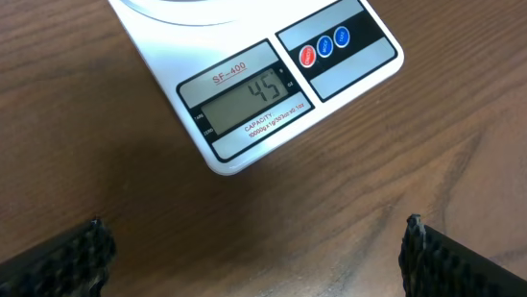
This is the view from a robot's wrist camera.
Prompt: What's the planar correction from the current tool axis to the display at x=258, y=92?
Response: 0 centimetres right and 1 centimetre up

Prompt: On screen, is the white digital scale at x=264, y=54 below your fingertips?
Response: no

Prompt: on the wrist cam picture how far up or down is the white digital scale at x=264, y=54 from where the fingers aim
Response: 3 centimetres up

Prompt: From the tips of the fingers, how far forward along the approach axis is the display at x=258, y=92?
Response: around 11 centimetres

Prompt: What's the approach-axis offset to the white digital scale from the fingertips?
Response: around 13 centimetres

